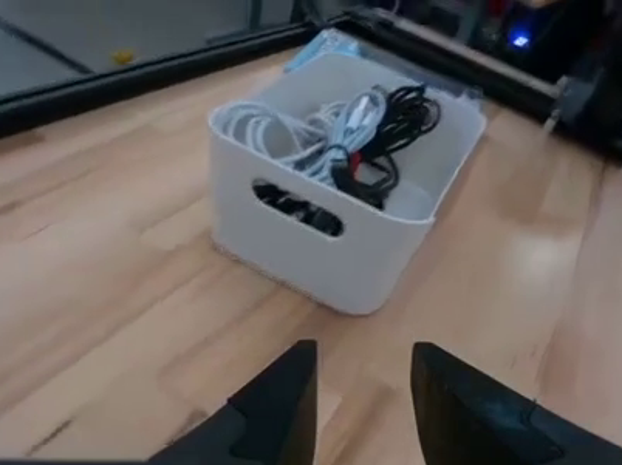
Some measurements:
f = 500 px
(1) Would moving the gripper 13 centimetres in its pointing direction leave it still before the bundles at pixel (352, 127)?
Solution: Yes.
